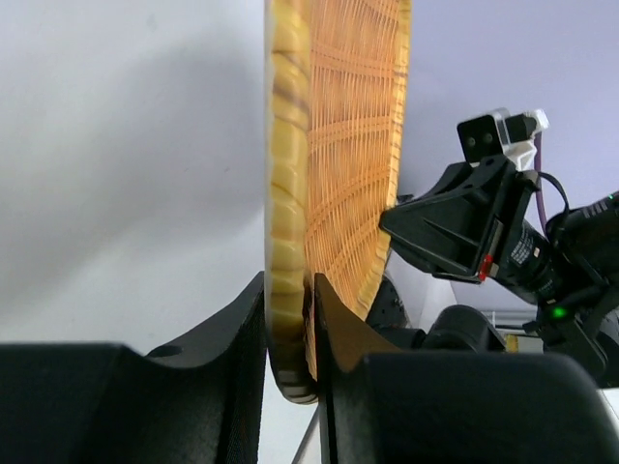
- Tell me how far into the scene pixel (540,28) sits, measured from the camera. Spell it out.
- Forty-three centimetres.
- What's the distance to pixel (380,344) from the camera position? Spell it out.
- Eight centimetres.
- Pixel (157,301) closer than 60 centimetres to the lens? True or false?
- True.
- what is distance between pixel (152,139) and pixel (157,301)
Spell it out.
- Twelve centimetres.
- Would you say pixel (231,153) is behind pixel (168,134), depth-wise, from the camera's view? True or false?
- True.
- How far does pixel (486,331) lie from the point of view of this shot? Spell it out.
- Forty-one centimetres.
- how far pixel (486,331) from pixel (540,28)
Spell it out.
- Thirty-five centimetres.
